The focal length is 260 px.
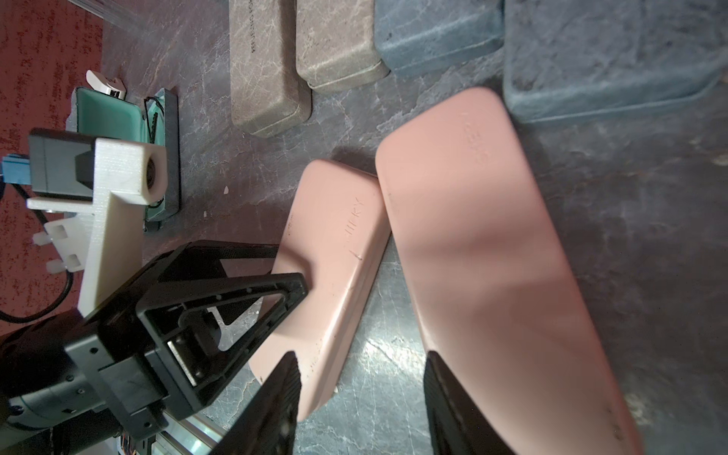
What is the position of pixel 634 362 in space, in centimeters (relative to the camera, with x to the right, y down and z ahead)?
(11.7, 5.5, 10.8)

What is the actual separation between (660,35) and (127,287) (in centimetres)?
26.1

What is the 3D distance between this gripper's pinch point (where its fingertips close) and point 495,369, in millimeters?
59

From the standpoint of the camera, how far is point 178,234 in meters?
0.338

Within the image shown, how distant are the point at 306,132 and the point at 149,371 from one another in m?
0.179

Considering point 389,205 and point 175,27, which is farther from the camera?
point 175,27

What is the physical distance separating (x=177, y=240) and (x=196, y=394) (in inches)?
10.46

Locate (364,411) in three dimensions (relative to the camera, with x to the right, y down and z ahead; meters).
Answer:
(0.004, 0.122, 0.177)

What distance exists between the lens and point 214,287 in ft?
0.453

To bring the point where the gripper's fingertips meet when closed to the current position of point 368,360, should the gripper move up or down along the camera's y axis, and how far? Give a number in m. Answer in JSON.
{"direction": "down", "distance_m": 0.038}

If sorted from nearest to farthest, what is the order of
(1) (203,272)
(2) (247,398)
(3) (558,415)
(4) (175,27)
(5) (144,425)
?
(3) (558,415)
(5) (144,425)
(1) (203,272)
(2) (247,398)
(4) (175,27)

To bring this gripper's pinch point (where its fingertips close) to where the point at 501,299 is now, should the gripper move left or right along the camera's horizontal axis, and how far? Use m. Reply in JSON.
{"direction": "right", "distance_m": 0.060}

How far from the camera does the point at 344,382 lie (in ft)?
0.615

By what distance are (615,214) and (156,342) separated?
0.219m

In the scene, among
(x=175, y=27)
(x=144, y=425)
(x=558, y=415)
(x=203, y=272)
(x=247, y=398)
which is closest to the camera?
(x=558, y=415)

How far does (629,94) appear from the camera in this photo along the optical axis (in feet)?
0.307

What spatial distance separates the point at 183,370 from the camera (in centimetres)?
13.0

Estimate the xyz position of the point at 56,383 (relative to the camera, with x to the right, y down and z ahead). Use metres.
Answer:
(-0.156, 0.077, 0.131)

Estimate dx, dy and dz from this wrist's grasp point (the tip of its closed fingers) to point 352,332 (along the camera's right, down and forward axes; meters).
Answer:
(-0.005, 0.020, 0.082)

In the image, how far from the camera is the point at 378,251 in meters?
0.161

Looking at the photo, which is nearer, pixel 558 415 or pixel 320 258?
pixel 558 415

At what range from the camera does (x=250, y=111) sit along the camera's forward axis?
0.206 meters

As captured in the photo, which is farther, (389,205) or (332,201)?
(332,201)

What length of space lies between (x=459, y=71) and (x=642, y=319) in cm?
14.4

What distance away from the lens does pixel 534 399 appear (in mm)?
100

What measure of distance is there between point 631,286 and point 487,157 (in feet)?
0.262

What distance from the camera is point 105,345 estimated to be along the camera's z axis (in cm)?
11.8
